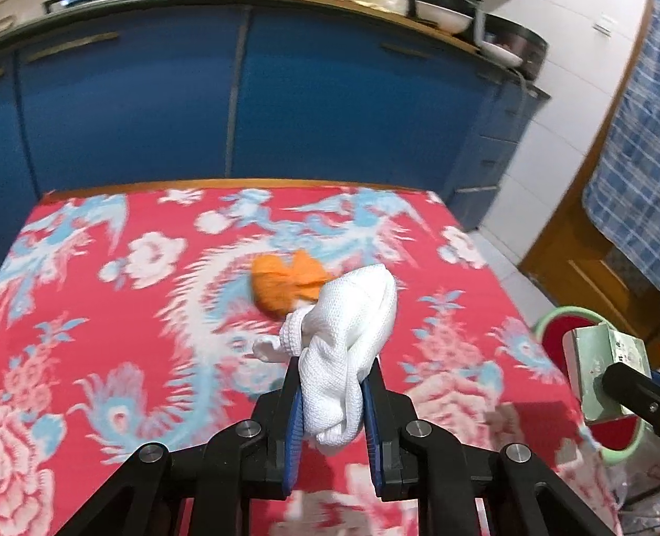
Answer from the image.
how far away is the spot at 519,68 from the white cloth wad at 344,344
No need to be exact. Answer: Going straight from the white cloth wad at 344,344 to the spot at 519,68 covers 1.26m.
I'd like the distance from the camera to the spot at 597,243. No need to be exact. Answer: Measured from the camera, the spot at 597,243 is 1.01m away.
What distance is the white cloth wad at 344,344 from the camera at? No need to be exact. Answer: The camera sees the white cloth wad at 344,344 at a depth of 0.10m.
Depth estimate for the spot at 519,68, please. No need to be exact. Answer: Relative to the camera, the spot at 519,68 sits at a depth of 0.86m.
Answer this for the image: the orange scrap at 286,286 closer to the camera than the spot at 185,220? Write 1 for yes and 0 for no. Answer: 1
